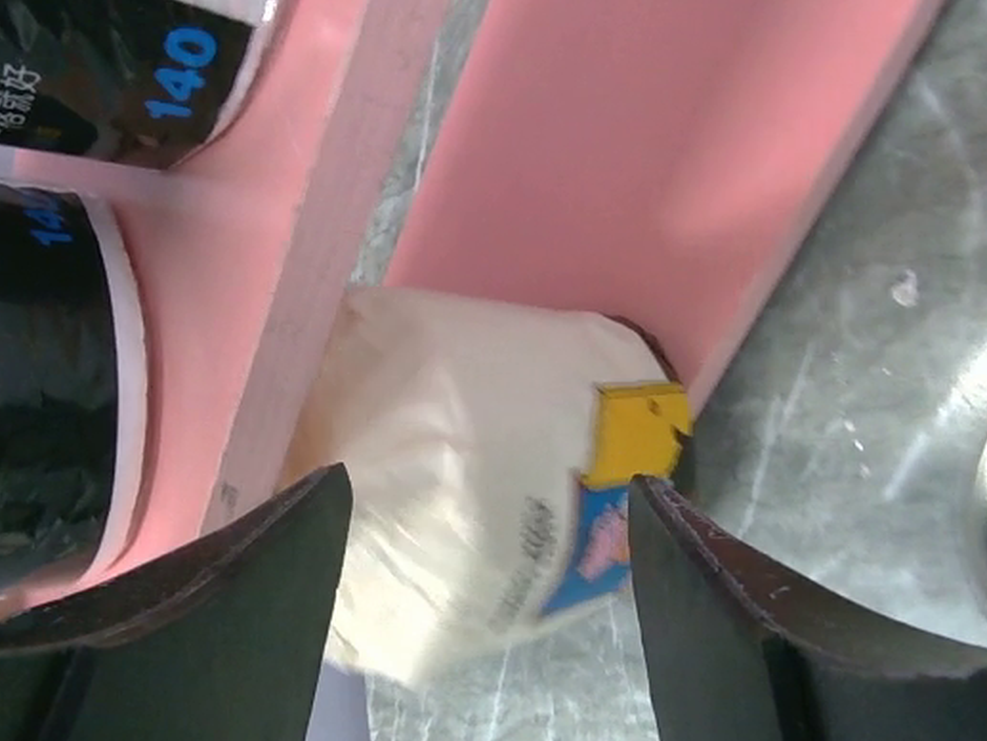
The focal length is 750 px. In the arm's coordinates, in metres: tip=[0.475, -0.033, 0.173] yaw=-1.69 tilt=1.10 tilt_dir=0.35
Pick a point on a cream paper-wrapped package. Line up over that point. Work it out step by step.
Cream paper-wrapped package: at (491, 426)
Spot straight below the gripper: (798, 463)
Offset right in the image ≈ -0.030 m
Offset up in the image ≈ 0.012 m
Image right, in the arm's axes = (cos(yaw), sin(yaw)) = (cos(-1.69), sin(-1.69)) = (-0.119, -0.993)
Image up, in the arm's axes = (-sin(yaw), cos(yaw)) = (0.993, -0.119)
Move = offset right × image right + offset up × image up = -0.030 × (-0.119, -0.993) + 0.012 × (0.993, -0.119) = (0.015, 0.028) m
New position = tip + move = (0.475, -0.033) + (0.015, 0.028) = (0.490, -0.005) m
Length of the move = √(0.015² + 0.028²) = 0.032 m
Lined up before the move (within 0.02 m)? 0.032 ≥ 0.02, so no
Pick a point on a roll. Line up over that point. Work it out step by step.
Roll: at (113, 48)
Spot straight below the gripper: (798, 463)
Offset right in the image ≈ -0.024 m
Offset up in the image ≈ 0.073 m
Image right, in the arm's axes = (cos(yaw), sin(yaw)) = (cos(-1.69), sin(-1.69)) = (-0.119, -0.993)
Image up, in the arm's axes = (-sin(yaw), cos(yaw)) = (0.993, -0.119)
Move = offset right × image right + offset up × image up = -0.024 × (-0.119, -0.993) + 0.073 × (0.993, -0.119) = (0.075, 0.015) m
New position = tip + move = (0.475, -0.033) + (0.075, 0.015) = (0.550, -0.018) m
Length of the move = √(0.075² + 0.015²) = 0.076 m
Lined up before the move (within 0.02 m)? 0.076 ≥ 0.02, so no
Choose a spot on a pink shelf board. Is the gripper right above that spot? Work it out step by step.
Pink shelf board: at (665, 105)
Spot straight below the gripper: (798, 463)
Offset right in the image ≈ -0.037 m
Offset up in the image ≈ 0.130 m
Image right, in the arm's axes = (cos(yaw), sin(yaw)) = (cos(-1.69), sin(-1.69)) = (-0.119, -0.993)
Image up, in the arm's axes = (-sin(yaw), cos(yaw)) = (0.993, -0.119)
Move = offset right × image right + offset up × image up = -0.037 × (-0.119, -0.993) + 0.130 × (0.993, -0.119) = (0.133, 0.021) m
New position = tip + move = (0.475, -0.033) + (0.133, 0.021) = (0.608, -0.012) m
Length of the move = √(0.133² + 0.021²) = 0.135 m
Lined up (within 0.02 m)? 0.135 ≥ 0.02, so no
